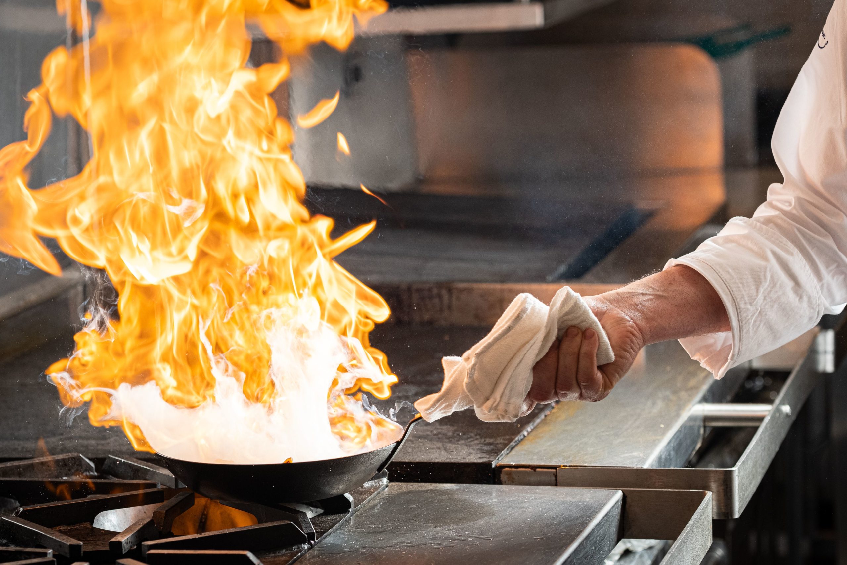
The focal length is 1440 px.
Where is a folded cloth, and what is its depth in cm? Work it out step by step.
Location: (510, 359)
Endpoints: (427, 420), (584, 303)
Apparent size = √((584 − 427)² + (420 − 303)²) = 196 px
Real size ≈ 20.1 cm
Distance from the camera = focal length × real size / apparent size = 1440 × 20.1 / 196 = 147.7 cm
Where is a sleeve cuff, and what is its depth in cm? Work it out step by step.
Location: (719, 341)
Endpoints: (699, 258), (721, 377)
Apparent size = √((721 − 699)² + (377 − 258)²) = 121 px
Real size ≈ 14.4 cm
Distance from the camera = focal length × real size / apparent size = 1440 × 14.4 / 121 = 171.4 cm
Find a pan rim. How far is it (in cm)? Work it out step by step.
Location: (278, 463)
Endpoints: (154, 453), (398, 441)
Apparent size = √((398 − 154)² + (453 − 441)²) = 244 px
Real size ≈ 24.9 cm
Distance from the camera = focal length × real size / apparent size = 1440 × 24.9 / 244 = 147.0 cm
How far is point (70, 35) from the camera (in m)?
2.259
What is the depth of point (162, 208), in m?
2.022
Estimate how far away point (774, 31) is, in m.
2.311
